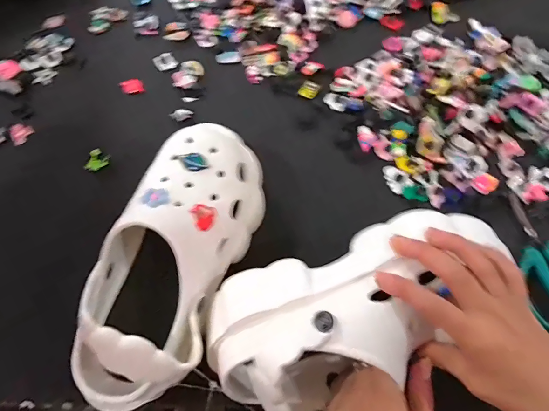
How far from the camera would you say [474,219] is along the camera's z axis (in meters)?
0.310

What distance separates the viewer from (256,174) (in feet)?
1.244

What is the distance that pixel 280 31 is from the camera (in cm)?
50.1

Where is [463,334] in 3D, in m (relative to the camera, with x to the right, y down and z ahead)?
(0.133, 0.090, 0.255)

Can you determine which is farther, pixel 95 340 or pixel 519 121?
pixel 519 121

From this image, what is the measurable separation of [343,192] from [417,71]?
20.7 centimetres

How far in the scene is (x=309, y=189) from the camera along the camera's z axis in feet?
1.366

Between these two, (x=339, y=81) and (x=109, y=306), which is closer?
(x=109, y=306)

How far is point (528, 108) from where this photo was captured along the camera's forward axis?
0.461 metres

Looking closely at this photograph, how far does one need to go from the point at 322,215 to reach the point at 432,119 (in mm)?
191

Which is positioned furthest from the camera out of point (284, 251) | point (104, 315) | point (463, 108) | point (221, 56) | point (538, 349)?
point (221, 56)

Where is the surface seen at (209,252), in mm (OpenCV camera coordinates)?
(-57, 40, 314)

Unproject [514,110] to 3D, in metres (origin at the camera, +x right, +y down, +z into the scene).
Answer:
(0.316, -0.127, 0.451)

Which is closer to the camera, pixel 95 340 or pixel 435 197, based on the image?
pixel 95 340

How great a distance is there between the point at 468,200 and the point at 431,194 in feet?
0.147

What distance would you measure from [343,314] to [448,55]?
422 mm

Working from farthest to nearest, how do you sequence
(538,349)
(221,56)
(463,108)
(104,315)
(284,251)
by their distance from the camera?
(221,56)
(463,108)
(284,251)
(104,315)
(538,349)

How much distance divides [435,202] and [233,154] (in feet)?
0.801

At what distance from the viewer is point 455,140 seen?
43.5 cm

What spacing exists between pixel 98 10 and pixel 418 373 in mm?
610

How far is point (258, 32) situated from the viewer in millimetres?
499

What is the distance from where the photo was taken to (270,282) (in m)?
0.298

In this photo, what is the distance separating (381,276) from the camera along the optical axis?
0.879 ft
